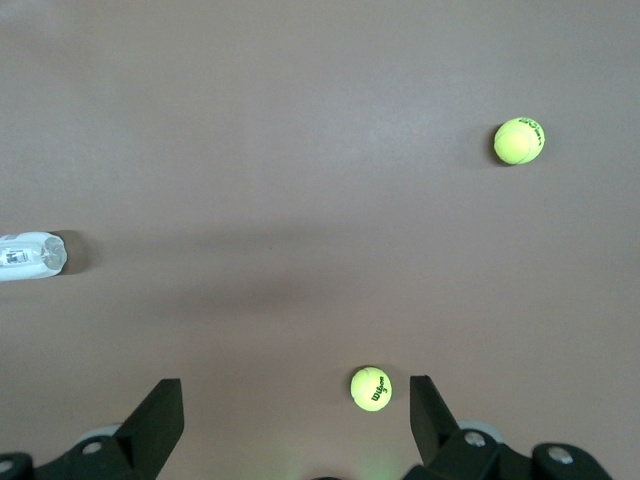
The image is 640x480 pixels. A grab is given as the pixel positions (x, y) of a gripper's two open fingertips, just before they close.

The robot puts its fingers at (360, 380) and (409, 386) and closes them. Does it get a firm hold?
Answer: No

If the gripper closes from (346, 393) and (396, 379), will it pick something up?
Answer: Yes

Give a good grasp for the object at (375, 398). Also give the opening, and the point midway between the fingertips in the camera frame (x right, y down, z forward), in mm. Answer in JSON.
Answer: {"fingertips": [[346, 390], [396, 382]], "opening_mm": 85, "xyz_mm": [82, 245, 653]}

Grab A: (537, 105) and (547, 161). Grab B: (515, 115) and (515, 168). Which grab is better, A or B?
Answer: B

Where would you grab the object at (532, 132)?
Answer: [[514, 112], [518, 170]]

